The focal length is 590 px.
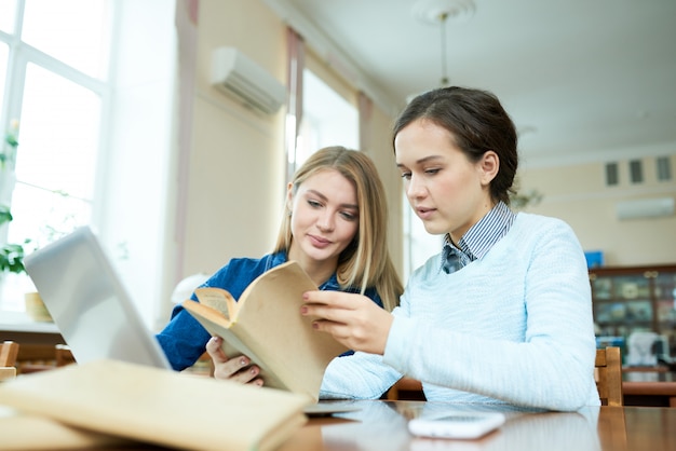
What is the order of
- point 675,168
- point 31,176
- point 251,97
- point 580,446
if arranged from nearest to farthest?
1. point 580,446
2. point 31,176
3. point 251,97
4. point 675,168

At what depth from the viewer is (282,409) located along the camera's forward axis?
0.45m

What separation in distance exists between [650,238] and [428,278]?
7279 millimetres

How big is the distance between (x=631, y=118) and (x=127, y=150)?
571 centimetres

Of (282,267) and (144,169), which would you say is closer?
(282,267)

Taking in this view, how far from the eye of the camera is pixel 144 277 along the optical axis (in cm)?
321

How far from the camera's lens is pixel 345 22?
4828mm

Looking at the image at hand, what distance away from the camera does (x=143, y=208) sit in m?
3.27

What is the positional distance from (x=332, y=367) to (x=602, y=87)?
5.85 m

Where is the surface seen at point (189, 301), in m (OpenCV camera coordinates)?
(-0.19, 0.09, 0.73)

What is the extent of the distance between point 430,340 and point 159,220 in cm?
268

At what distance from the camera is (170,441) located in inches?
16.3

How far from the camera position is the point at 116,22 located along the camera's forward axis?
3520 mm

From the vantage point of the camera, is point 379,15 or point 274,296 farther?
point 379,15

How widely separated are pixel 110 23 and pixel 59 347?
2133mm

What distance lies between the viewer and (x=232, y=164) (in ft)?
12.6

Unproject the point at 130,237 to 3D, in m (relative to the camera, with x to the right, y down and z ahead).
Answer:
(-1.15, 0.07, 3.27)

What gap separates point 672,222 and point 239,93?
6.10 meters

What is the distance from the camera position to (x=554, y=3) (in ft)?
14.9

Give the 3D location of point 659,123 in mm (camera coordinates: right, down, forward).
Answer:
(3747, -1190, 6871)

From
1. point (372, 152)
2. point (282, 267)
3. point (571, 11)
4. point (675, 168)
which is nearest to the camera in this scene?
point (282, 267)

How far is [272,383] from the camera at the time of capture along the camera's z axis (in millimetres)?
898

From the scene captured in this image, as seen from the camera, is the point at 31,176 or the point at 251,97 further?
the point at 251,97
